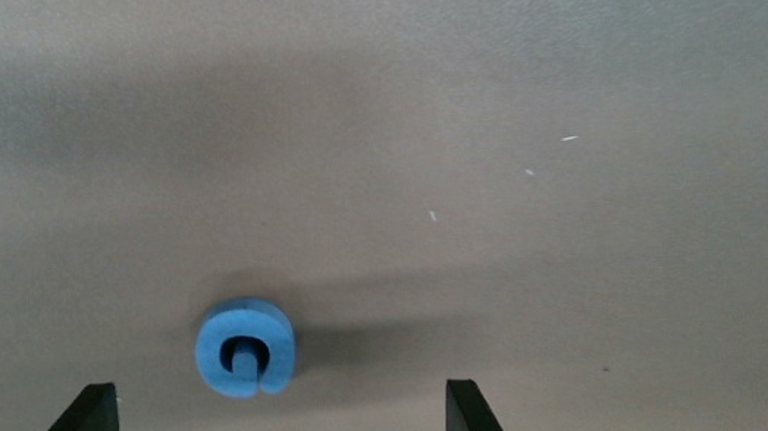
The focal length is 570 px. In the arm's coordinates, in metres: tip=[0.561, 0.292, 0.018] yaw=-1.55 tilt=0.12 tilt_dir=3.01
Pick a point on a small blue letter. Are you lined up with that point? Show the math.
Small blue letter: at (244, 346)
Where the gripper would land: (285, 360)
Error right in the image ~ -0.013 m
Error up in the image ~ 0.003 m
Image right, in the arm's axes = (cos(yaw), sin(yaw)) = (cos(-1.55), sin(-1.55)) = (0.021, -1.000)
Image up, in the arm's axes = (-sin(yaw), cos(yaw)) = (1.000, 0.021)
Move = error right * image right + error up * image up = -0.013 * (0.021, -1.000) + 0.003 * (1.000, 0.021) = (0.003, 0.013) m
Target = tip + move = (0.561, 0.292) + (0.003, 0.013) = (0.564, 0.305) m
Length of the move = sqrt(0.003**2 + 0.013**2) = 0.013 m
Lined up (within 0.02 m)? 0.013 < 0.02, so yes
